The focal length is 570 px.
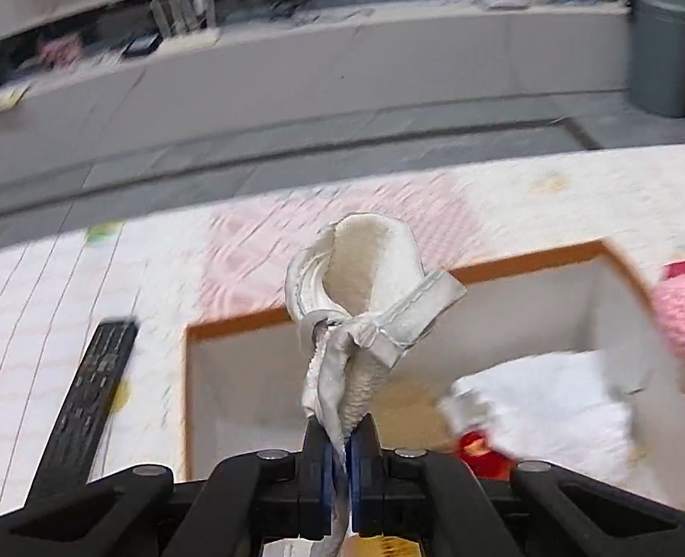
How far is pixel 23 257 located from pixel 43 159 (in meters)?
1.313

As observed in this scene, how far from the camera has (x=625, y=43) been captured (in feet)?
5.376

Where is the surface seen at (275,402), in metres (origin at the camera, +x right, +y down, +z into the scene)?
(-0.045, 0.083, 0.373)

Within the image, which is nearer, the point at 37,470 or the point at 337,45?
the point at 37,470

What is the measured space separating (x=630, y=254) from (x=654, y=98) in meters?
1.429

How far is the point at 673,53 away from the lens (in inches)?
57.50

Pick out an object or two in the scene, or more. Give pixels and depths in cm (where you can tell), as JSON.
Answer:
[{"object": "black remote", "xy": [90, 386], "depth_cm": 43.6}, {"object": "cream fabric pouch", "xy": [365, 310]}, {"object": "orange-rimmed white box", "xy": [526, 321], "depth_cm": 37.6}]

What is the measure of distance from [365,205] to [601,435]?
36.4 cm

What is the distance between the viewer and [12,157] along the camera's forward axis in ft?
5.554

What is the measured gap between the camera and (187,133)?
1.738 meters

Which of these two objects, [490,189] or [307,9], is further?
[307,9]

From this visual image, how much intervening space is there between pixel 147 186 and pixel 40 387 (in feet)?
4.005

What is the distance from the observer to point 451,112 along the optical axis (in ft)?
5.596

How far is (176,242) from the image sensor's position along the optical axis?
0.600 metres

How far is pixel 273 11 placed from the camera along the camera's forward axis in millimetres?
1731

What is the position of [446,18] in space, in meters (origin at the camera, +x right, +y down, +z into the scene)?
(0.313, -0.791, 1.584)

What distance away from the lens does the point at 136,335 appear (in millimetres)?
490

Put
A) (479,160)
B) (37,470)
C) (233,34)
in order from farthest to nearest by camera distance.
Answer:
1. (233,34)
2. (479,160)
3. (37,470)
